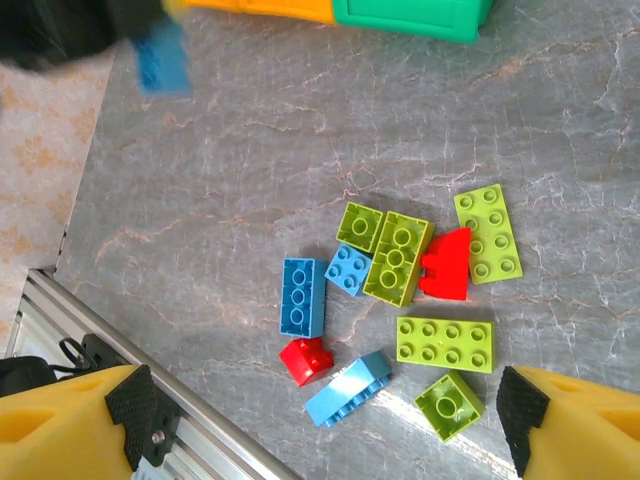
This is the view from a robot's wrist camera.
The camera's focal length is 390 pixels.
If you index the photo as a matrix with rows counted from the top, does the lime brick seen at (494,262) sit in an earlier row than the small blue brick seen at (367,375)? -> yes
Turn the picture a quarter turn clockwise: would the small blue brick seen at (367,375) be above or below the lime brick seen at (494,262)? -> above
From the camera's viewpoint, should the small blue brick seen at (367,375) be moved right or left to close the sideways gap to the lime brick seen at (494,262)? -> right
